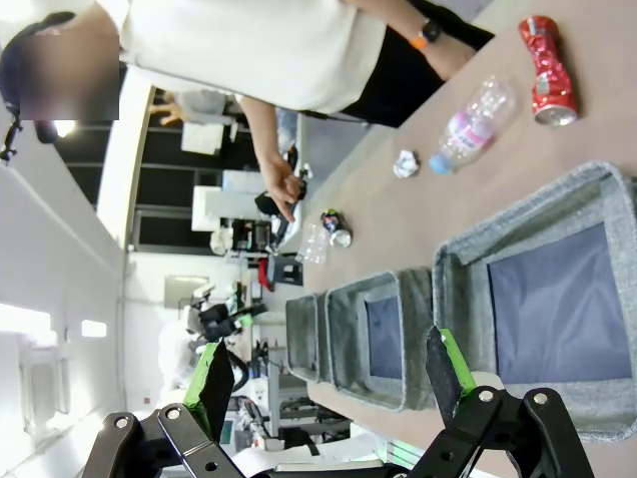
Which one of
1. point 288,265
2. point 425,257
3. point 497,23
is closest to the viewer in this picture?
point 425,257

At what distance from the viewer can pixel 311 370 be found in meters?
1.013

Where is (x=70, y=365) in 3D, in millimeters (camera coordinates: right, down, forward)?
(-2307, 1159, 2715)

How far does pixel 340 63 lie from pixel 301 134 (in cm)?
118.8

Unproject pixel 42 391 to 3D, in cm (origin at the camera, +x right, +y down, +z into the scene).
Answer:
(-213.4, 116.1, 207.2)

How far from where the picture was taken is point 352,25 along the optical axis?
588mm

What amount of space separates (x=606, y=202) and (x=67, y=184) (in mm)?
3594

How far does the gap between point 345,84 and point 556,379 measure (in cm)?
61.9

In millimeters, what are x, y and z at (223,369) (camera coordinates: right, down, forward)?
(-38, 51, 136)

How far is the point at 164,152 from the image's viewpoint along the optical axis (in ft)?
17.302

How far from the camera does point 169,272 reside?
523.5 cm

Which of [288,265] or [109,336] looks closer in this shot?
[288,265]

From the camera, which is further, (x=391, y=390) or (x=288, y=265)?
(x=288, y=265)

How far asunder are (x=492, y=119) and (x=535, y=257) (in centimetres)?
18.2

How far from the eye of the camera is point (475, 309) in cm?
45.3

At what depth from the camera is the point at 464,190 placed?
51.0 centimetres

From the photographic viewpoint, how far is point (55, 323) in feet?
8.257

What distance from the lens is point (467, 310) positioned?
0.459m

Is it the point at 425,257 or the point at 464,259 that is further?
the point at 425,257

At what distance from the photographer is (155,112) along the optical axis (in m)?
5.280

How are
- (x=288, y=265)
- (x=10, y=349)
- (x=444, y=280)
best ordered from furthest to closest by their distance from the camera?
(x=288, y=265) > (x=10, y=349) > (x=444, y=280)

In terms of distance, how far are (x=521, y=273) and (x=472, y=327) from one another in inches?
4.14

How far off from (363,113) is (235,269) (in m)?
5.161
